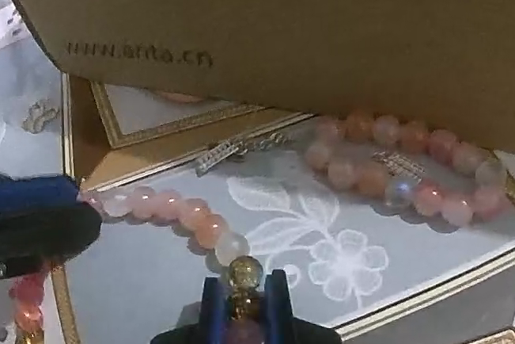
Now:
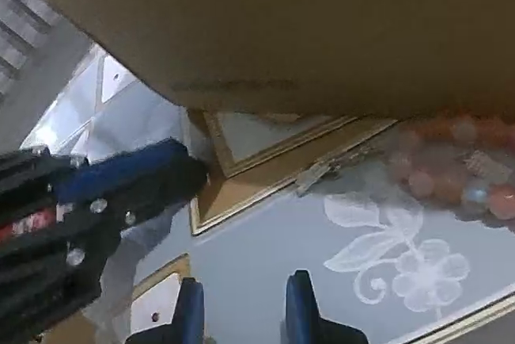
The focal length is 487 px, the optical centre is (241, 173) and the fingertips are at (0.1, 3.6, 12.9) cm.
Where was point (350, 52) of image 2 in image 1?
[292, 30]
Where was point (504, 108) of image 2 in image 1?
[425, 116]
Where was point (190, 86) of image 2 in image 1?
[88, 48]
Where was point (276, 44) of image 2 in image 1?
[215, 8]
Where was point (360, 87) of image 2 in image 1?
[281, 76]
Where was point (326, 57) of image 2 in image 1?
[263, 32]
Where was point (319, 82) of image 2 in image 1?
[237, 64]
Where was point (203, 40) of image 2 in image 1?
out of view
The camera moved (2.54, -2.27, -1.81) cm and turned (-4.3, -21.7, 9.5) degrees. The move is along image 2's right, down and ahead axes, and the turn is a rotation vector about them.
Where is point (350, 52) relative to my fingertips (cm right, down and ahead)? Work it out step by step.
In image 1: (292, 30)
Lens distortion: small
Without the rotation = (292, 30) rotated by (4.3, 21.7, -9.5) degrees = (467, -54)
Disparity in x = 467 - 350 = 117 px
Pixels from centre = 467 - 241 = 226 px
Depth = (focal length × move right - pixels from centre × move ahead) / disparity = (487 × 2.54 - 226 × (-1.81)) / 117 = (1236.98 - (-409.06)) / 117 = 1646.04 / 117 = 14.1 cm
Right of the camera ≈ 3.3 cm
Down from the camera ≈ -3.6 cm
Offset = (right, down, depth) - fingertips = (3.3, -3.6, 14.1) - (0.1, 3.6, 12.9) = (3.2, -7.2, 1.2) cm
Would closing now pinch that exact spot? no
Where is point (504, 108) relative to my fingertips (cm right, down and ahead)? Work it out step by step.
In image 1: (425, 116)
Lens distortion: too large to triangulate
Estimated depth ≈ 12.9 cm
Right of the camera ≈ 7.8 cm
Down from the camera ≈ -1.9 cm
Offset = (right, down, depth) - fingertips = (7.8, -1.9, 12.9) - (0.1, 3.6, 12.9) = (7.7, -5.5, 0.0) cm
Would closing now pinch that exact spot? no
